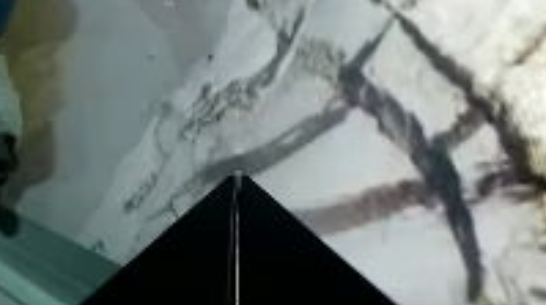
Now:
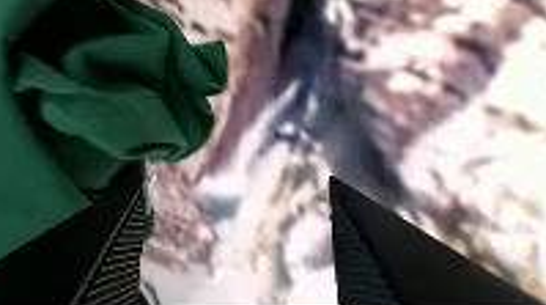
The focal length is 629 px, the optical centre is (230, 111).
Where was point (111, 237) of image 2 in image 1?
on the gripper
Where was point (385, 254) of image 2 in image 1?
on the gripper
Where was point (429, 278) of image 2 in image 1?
on the gripper
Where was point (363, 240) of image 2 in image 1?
on the gripper
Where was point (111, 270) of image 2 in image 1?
on the gripper
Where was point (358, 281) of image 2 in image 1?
on the gripper
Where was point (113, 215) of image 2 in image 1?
on the gripper
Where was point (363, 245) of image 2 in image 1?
on the gripper
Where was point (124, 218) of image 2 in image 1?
on the gripper
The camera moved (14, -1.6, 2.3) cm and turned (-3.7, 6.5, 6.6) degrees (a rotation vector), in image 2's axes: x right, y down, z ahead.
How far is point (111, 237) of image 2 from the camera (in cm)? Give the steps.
Match in image 1: it moves with the camera, so can't triangulate
Depth: about 14.6 cm
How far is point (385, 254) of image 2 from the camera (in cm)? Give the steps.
Match in image 1: it moves with the camera, so can't triangulate
Depth: about 15.5 cm
